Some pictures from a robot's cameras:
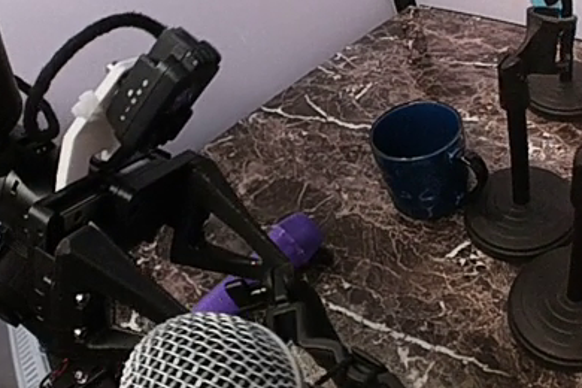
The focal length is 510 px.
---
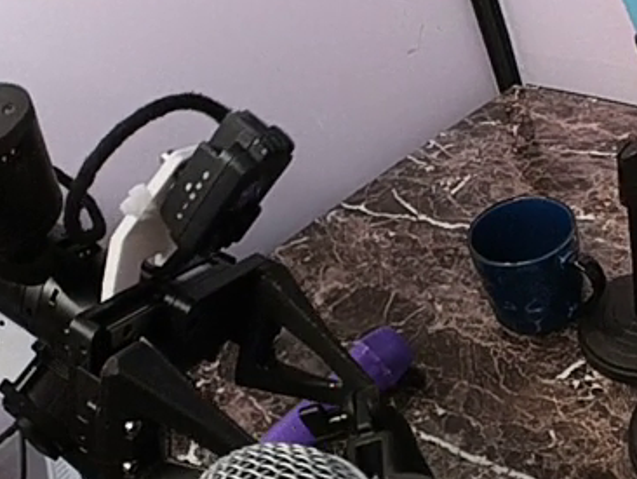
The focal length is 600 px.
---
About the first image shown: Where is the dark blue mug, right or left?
right
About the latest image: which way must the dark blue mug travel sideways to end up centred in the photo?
left
